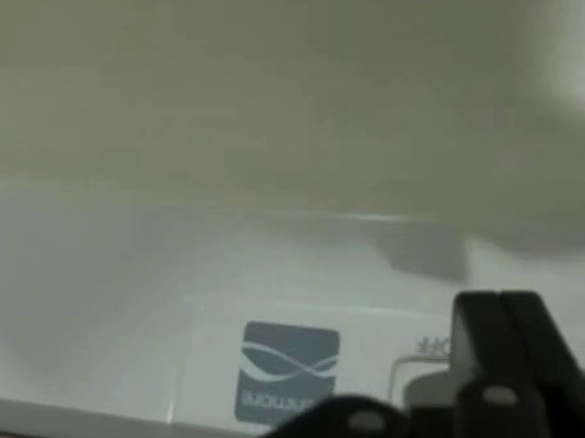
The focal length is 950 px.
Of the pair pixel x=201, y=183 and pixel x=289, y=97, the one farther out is pixel x=201, y=183.
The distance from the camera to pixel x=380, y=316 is 8.2 in.
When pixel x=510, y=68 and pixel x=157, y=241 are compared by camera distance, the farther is pixel x=157, y=241.
